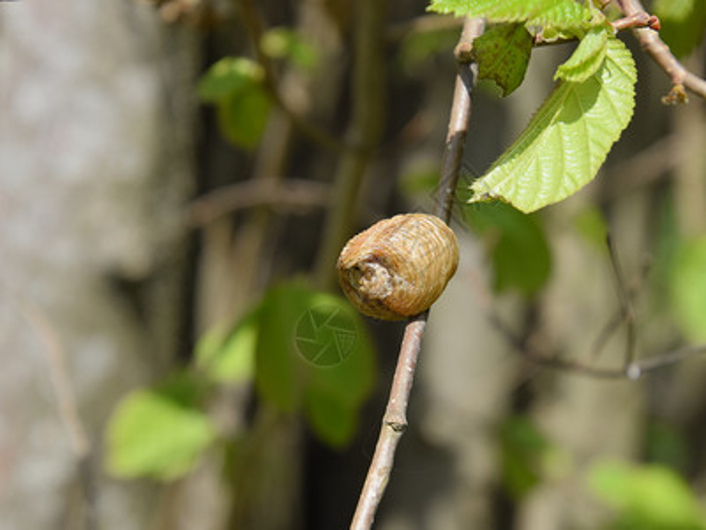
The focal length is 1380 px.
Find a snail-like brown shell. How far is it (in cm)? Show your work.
Pixel: (398, 265)
Opposite edges: (345, 294), (454, 235)
Apparent span = √((454 - 345)² + (294 - 235)²) = 124 px
Real span ≈ 2.4 cm
Distance = focal length × real span / apparent span = 1380 × 2.4 / 124 = 26.7 cm
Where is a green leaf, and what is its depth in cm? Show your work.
Pixel: (565, 138)
Opposite edges: (505, 200), (632, 60)
Apparent span = √((632 - 505)² + (200 - 60)²) = 189 px
Real span ≈ 3.7 cm
Distance = focal length × real span / apparent span = 1380 × 3.7 / 189 = 27.0 cm
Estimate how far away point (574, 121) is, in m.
0.274
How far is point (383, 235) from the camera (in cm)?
27.0
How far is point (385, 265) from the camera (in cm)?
26.6
